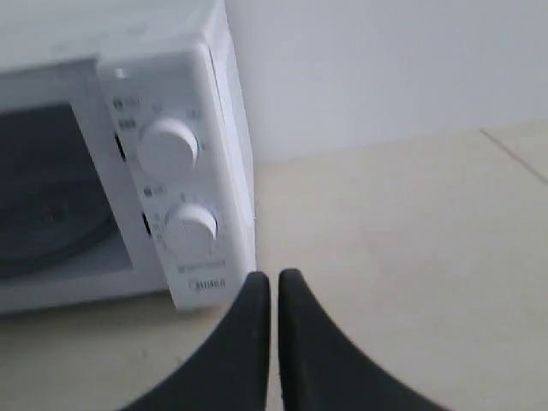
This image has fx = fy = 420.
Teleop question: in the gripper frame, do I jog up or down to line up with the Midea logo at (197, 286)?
It's down in the gripper's frame.
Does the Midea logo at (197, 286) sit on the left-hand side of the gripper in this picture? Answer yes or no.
Yes
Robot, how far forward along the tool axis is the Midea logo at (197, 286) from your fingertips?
Roughly 9.8 inches ahead of the tips.
